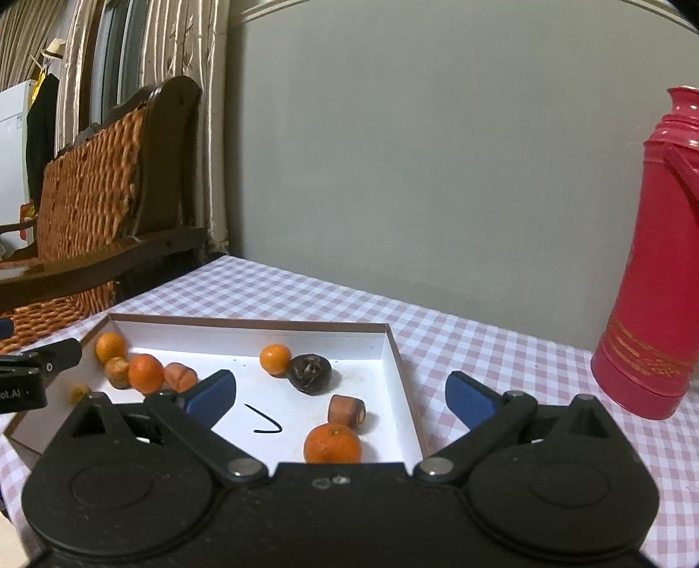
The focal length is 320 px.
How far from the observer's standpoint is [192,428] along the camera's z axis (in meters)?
0.07

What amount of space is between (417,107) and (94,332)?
51.3cm

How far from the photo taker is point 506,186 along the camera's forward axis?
0.38m

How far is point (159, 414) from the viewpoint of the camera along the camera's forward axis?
0.07 m

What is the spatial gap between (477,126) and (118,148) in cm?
71.2

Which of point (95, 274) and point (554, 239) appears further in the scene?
point (95, 274)

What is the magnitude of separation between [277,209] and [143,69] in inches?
23.07

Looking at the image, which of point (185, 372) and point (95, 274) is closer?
point (185, 372)

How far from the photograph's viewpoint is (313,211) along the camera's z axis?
1.863ft

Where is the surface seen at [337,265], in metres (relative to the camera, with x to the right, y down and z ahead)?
(-0.006, -0.054, 0.577)

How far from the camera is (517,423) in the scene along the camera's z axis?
2.78 inches

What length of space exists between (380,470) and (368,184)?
48.7 cm

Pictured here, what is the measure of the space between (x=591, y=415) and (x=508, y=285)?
398 mm

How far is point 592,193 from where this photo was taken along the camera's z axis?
0.32 meters

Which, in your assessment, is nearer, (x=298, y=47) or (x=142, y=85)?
(x=298, y=47)

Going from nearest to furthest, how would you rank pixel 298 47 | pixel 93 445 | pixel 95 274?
1. pixel 93 445
2. pixel 95 274
3. pixel 298 47

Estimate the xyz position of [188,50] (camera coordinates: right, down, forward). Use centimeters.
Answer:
(-33.9, -54.7, 50.7)

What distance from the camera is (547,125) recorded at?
322 millimetres

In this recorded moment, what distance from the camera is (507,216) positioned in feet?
1.30

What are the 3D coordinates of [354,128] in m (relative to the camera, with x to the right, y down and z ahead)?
(0.021, -0.269, 0.473)

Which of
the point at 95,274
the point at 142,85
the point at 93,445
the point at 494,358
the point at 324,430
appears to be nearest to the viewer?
the point at 93,445

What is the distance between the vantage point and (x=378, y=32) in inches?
15.24

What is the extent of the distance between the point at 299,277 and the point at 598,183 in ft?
1.62
